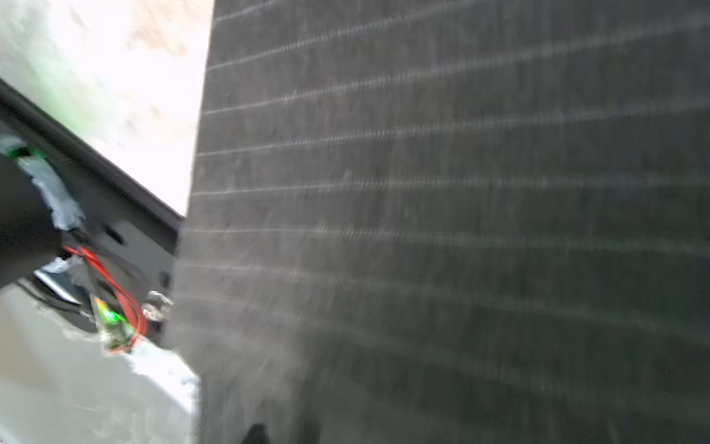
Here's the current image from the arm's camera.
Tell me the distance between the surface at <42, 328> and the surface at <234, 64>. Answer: 283 millimetres
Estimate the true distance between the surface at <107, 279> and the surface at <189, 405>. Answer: 94 millimetres
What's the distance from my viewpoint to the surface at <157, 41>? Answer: 141 millimetres
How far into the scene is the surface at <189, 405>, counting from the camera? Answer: 233 millimetres
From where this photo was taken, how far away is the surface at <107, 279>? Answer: 192 millimetres
